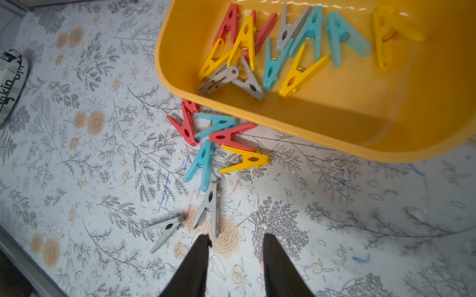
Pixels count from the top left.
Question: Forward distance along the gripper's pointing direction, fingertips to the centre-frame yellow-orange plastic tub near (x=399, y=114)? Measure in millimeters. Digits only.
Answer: 89

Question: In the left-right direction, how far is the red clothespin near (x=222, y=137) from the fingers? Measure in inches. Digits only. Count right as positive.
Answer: -0.7

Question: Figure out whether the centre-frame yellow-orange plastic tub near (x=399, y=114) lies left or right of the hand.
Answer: right

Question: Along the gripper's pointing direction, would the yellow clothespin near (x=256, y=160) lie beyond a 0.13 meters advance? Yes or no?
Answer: No.

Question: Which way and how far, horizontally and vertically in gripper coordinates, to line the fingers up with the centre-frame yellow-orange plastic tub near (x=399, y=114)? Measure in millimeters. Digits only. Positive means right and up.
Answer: (149, 45)

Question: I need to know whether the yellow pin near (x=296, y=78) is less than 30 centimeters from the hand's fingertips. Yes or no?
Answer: Yes.

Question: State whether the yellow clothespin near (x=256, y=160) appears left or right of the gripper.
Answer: right

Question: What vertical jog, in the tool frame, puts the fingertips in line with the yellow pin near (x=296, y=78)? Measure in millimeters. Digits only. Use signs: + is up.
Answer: 71

